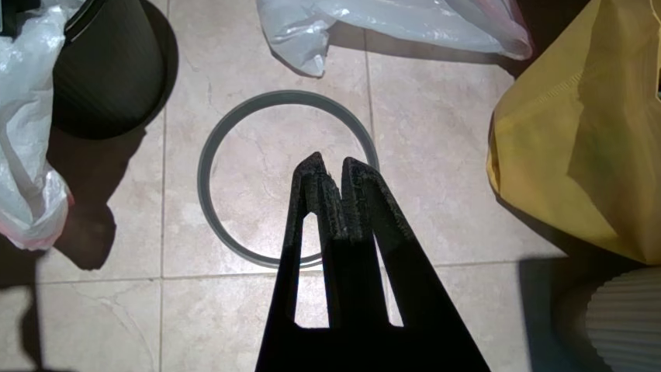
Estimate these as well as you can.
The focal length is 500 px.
A string stretched from the big yellow bag seen at [593, 120] to the spot at [57, 134] would measure sixty-nine centimetres.
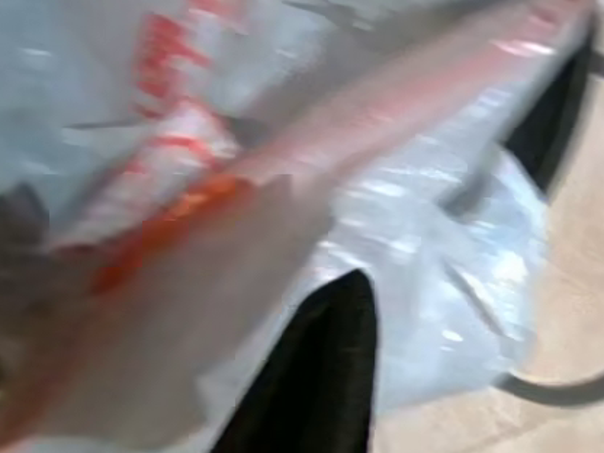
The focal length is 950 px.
A string stretched from the spot at [381, 103] to the spot at [494, 352] would measure eleven centimetres.
